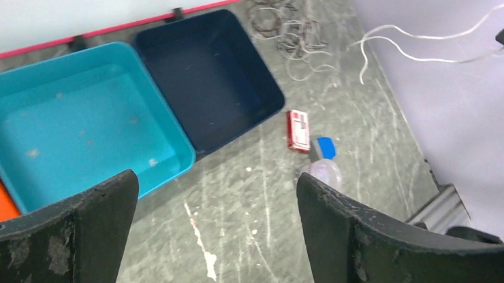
Q: For the next grasp on the dark blue tray seen at <206, 64>, shift left or shift right?
A: left
Q: Am I, at my fingertips, closer than 5.4 inches to the whiteboard seen at <11, 15>? Write 1 for yes and 0 for no.
A: 0
Q: By how much, and which way, is the red-and-white box seen at <297, 120> off to the side of the gripper?
A: right 5.0 inches
